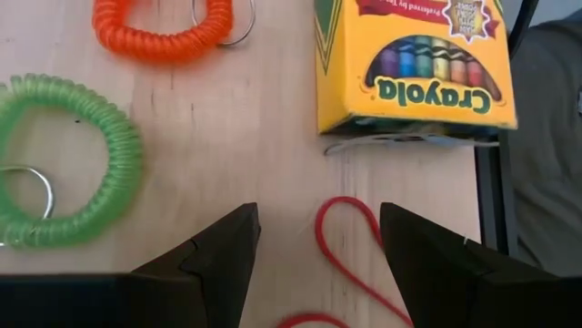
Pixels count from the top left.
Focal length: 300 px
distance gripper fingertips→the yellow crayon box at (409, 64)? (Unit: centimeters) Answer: Approximately 6.4 cm.
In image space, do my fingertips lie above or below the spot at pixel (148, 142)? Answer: Below.
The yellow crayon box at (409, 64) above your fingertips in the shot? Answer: Yes.
